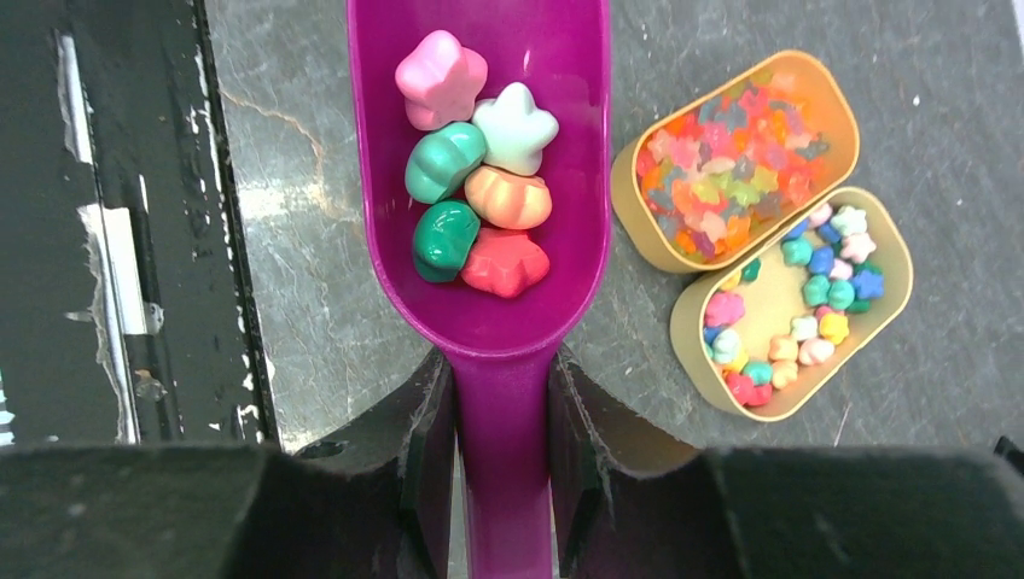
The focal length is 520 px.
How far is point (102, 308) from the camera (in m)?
0.275
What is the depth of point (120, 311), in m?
0.278
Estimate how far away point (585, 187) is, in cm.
13.5
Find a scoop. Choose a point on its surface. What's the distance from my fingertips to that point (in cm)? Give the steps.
Where the fingertips would meet: at (503, 350), depth ≈ 15.0 cm
Scoop: at (542, 41), depth ≈ 13.2 cm
Ahead = object depth − fingertip depth = 13.2 − 15.0 = -1.8 cm
Right of the fingertips ≈ 1.0 cm
Down from the fingertips ≈ -8.0 cm
Straight-line distance = √(ahead² + right² + down²) = √((-1.8)² + 1.0² + (-8.0)²) = 8.3 cm
